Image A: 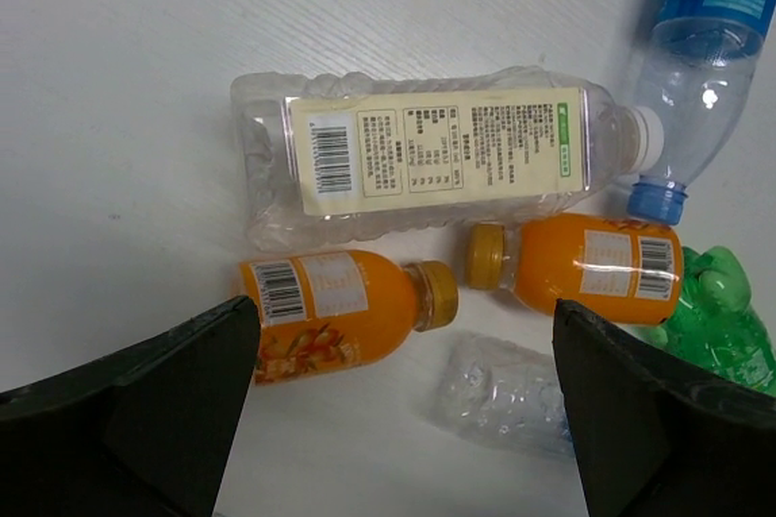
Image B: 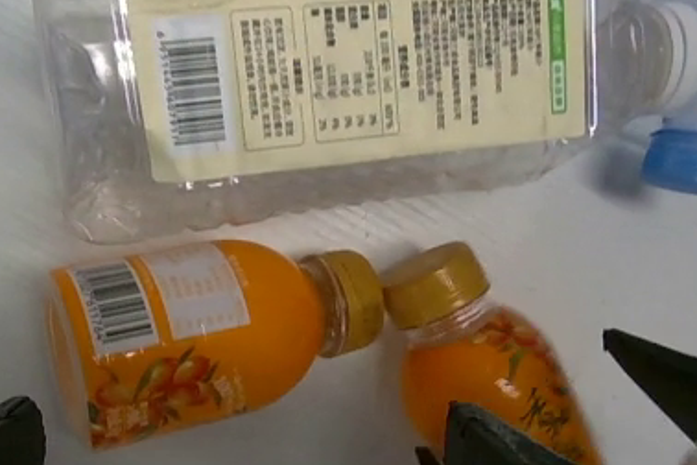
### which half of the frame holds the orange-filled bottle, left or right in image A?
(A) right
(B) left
A

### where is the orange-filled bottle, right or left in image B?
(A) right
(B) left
B

